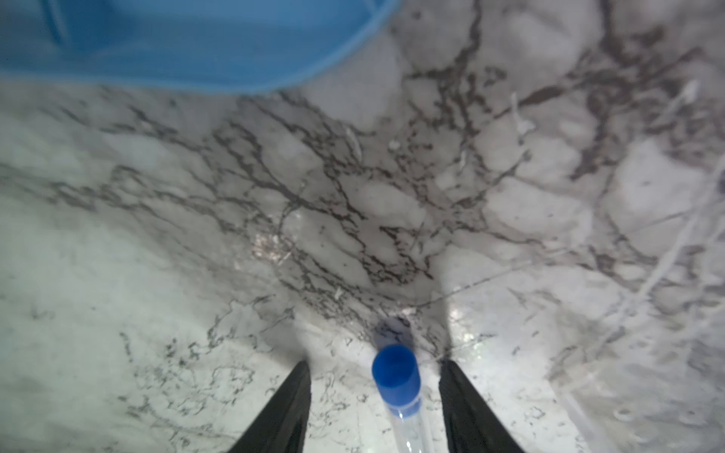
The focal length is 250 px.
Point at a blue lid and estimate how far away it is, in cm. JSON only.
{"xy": [396, 375], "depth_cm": 8.2}
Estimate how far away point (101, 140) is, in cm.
6.3
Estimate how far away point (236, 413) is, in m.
0.108
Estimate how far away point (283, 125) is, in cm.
6.1
